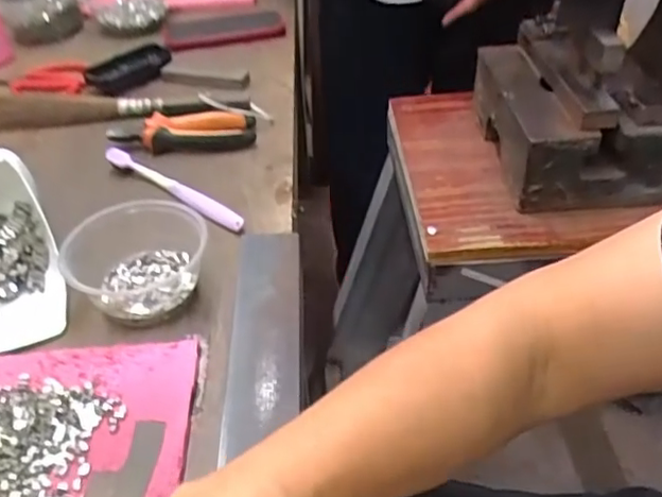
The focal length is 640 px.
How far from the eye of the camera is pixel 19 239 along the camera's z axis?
0.523m

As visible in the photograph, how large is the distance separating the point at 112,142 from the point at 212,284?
0.249 meters

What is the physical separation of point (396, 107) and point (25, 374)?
53.1 centimetres

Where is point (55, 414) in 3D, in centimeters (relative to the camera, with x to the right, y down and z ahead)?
(-17.2, 10.4, 39.5)

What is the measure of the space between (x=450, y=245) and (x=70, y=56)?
2.173ft

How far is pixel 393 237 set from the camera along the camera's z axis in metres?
0.934

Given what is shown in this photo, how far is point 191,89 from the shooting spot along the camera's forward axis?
31.10 inches

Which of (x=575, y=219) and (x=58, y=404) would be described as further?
(x=575, y=219)

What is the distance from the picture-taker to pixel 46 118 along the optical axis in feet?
2.374

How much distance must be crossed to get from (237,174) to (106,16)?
17.47 inches

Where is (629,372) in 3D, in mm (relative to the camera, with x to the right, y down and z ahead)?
(149, 62, 325)

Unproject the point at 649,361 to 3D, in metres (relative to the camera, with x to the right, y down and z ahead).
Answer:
(0.152, 0.054, 0.313)

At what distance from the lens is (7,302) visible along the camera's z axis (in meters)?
0.488

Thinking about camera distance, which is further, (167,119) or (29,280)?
(167,119)

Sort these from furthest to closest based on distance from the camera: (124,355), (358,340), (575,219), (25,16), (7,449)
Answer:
1. (358,340)
2. (25,16)
3. (575,219)
4. (124,355)
5. (7,449)

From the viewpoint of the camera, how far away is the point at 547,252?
586 mm

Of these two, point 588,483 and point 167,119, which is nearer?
point 167,119

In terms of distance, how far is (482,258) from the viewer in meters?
0.591

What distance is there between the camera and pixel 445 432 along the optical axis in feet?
1.044

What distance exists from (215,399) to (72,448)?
0.092 meters

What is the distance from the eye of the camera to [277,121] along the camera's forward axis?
705 millimetres

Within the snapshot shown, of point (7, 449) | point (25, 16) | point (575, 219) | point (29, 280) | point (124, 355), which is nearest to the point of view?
point (7, 449)

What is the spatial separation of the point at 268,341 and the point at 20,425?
165 mm
